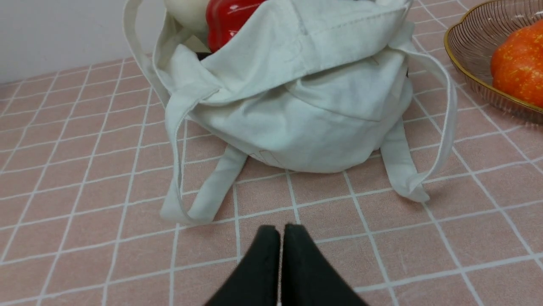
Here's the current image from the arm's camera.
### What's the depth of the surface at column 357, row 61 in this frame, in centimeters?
25.7 centimeters or so.

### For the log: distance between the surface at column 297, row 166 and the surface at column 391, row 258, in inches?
About 3.6 inches apart.

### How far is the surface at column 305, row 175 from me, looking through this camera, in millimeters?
328 millimeters.

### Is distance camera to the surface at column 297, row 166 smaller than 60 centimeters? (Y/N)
Y

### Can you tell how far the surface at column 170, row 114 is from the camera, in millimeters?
Approximately 242 millimeters.

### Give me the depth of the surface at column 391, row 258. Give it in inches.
Its depth is about 10.3 inches.

